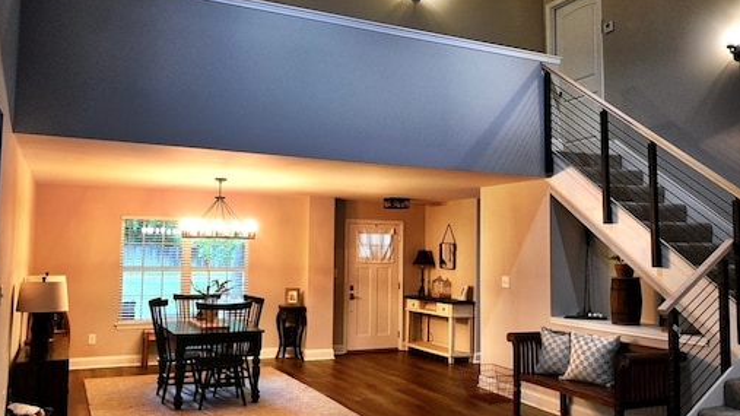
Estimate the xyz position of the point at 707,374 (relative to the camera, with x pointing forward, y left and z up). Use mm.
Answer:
(4468, -2444, -1206)

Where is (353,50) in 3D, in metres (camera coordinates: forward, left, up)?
(5.04, 0.13, 1.29)

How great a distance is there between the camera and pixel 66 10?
13.5ft

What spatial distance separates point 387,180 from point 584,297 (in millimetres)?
2253

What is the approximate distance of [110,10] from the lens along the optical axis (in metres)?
4.25

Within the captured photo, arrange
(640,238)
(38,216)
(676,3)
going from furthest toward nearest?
(38,216) → (676,3) → (640,238)

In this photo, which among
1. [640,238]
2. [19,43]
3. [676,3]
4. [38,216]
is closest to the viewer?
[19,43]

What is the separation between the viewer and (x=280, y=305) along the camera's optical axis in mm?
8779

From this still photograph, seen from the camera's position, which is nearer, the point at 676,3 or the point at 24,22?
the point at 24,22

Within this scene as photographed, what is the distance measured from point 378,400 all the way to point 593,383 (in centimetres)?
221

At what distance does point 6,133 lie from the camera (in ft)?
11.8

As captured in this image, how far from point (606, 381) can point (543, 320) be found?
111cm

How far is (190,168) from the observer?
568 cm

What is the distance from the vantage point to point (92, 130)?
13.8 ft

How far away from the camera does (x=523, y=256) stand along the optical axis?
20.4 ft

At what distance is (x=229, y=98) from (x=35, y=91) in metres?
1.26

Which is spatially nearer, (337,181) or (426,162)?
(426,162)

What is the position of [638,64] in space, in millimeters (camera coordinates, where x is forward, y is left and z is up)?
(6303, -2758, 1469)

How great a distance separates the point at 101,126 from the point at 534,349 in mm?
4081

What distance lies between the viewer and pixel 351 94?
16.4 feet

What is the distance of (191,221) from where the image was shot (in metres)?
7.03

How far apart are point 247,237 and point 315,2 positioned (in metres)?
2.79

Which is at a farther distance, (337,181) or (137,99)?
(337,181)
